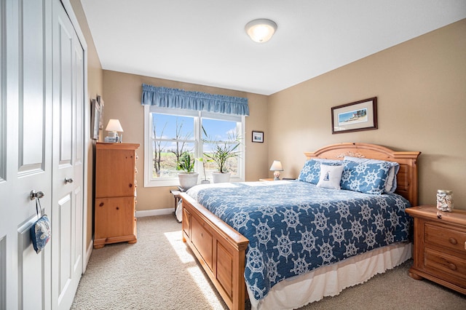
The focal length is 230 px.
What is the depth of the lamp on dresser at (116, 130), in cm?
325.2
